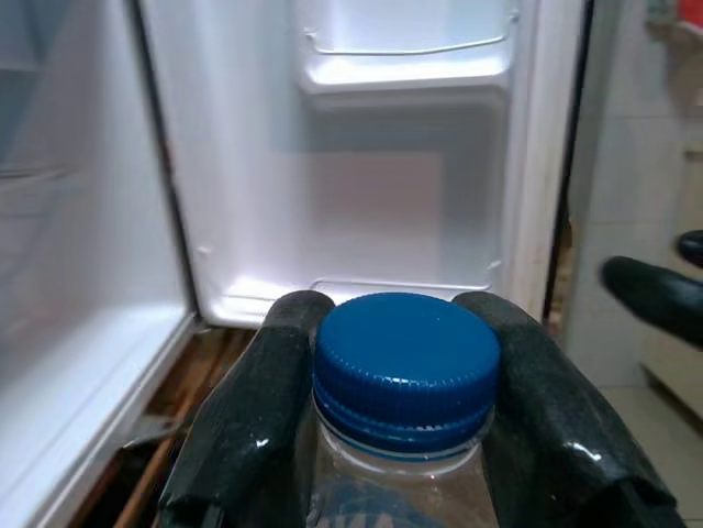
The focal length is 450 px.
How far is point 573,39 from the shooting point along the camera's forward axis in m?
0.33

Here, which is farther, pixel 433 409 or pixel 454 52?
pixel 454 52

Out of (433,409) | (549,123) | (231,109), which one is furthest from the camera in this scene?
(231,109)

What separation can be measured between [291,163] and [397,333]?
44.9 cm

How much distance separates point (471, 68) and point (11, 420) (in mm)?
514

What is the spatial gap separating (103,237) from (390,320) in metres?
0.51

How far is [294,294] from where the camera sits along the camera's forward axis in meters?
0.09

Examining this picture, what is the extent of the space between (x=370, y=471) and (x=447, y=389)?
19mm

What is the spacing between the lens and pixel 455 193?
0.47m

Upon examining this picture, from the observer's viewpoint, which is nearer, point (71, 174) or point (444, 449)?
point (444, 449)

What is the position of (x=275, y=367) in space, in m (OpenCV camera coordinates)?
(-0.012, 0.016, 0.066)

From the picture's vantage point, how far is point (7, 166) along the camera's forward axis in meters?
0.46

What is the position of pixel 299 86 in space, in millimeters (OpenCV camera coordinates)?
(-58, -181, 460)

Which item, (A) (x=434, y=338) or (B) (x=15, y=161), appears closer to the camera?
(A) (x=434, y=338)

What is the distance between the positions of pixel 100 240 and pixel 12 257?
0.09 m

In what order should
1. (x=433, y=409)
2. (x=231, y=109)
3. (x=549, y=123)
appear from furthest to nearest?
(x=231, y=109) > (x=549, y=123) > (x=433, y=409)

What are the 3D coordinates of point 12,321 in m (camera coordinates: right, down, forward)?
(-0.364, 0.063, 0.472)

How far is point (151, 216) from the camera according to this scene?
48.5cm

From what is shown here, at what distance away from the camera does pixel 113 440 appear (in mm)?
375

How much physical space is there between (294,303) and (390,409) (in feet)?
0.11

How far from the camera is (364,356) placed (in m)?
0.07

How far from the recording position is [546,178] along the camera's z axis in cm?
36.6

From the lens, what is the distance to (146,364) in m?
0.46
